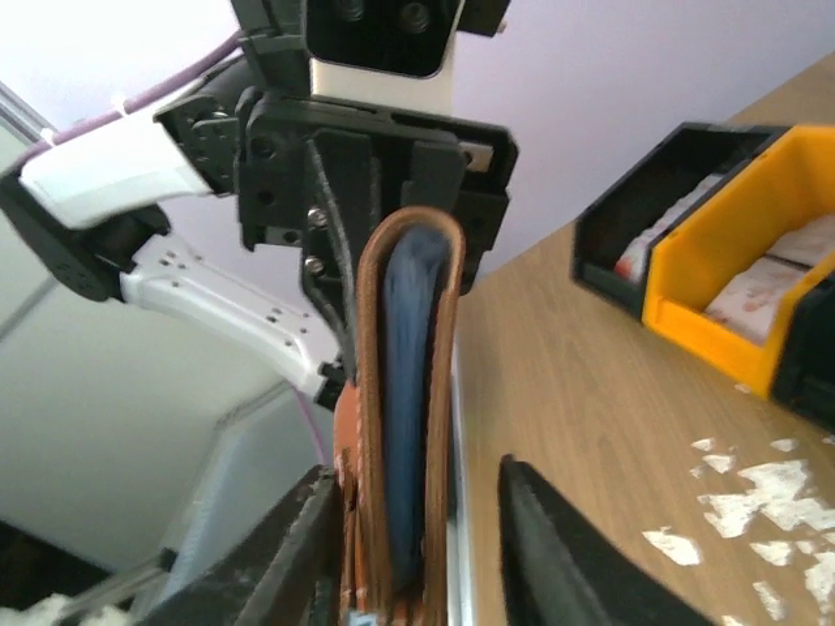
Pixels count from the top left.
Needed: the hand-frame displacement taking the fingertips to the card holder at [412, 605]. In millimeters, please.
For the jaws to reach the card holder, they need to travel 1 millimetre left, 2 millimetres down and 22 millimetres back.
